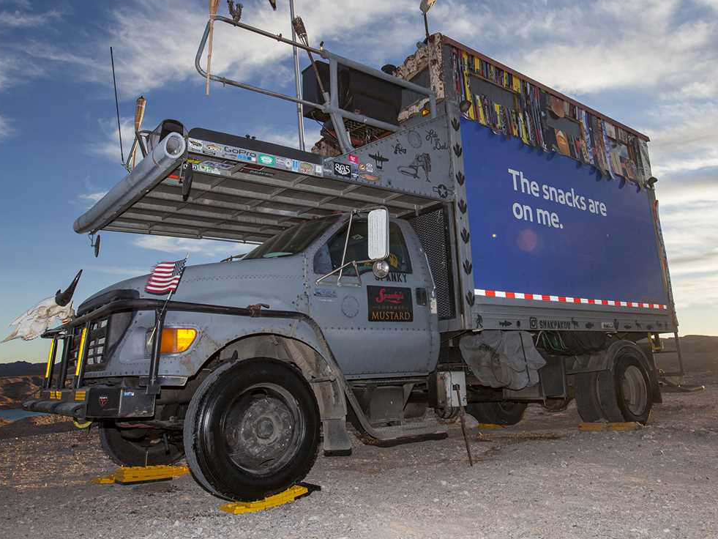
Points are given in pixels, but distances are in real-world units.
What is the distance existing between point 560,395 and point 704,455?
205cm

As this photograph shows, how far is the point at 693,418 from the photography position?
27.0 feet

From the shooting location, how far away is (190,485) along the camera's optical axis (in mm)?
5141

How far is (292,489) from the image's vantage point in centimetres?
435

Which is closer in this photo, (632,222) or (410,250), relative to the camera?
(410,250)

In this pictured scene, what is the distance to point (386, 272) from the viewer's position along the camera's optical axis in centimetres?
486

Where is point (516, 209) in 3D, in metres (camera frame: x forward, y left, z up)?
(6.52, -1.84, 0.71)

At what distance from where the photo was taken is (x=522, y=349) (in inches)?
252

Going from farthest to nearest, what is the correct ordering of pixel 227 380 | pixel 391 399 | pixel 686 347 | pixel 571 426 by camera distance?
pixel 686 347
pixel 571 426
pixel 391 399
pixel 227 380

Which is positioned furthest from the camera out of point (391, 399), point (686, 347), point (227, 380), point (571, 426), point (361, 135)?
point (686, 347)

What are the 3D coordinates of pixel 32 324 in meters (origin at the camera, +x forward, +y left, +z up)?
(5.18, 2.81, -0.47)

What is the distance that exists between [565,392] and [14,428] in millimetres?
12012

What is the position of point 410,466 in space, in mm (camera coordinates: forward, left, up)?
(5698, -517, -1957)

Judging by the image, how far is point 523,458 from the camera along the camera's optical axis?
571cm

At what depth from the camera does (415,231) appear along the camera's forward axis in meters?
6.13

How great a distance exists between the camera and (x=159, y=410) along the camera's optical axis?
4815mm

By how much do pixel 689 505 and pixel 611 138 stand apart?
6.13 metres

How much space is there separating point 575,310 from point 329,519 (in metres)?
4.50

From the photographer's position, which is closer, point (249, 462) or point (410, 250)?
point (249, 462)

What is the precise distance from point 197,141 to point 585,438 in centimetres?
562

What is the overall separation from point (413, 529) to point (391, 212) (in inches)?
135

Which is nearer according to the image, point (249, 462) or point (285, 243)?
point (249, 462)

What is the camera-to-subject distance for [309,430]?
4381 millimetres
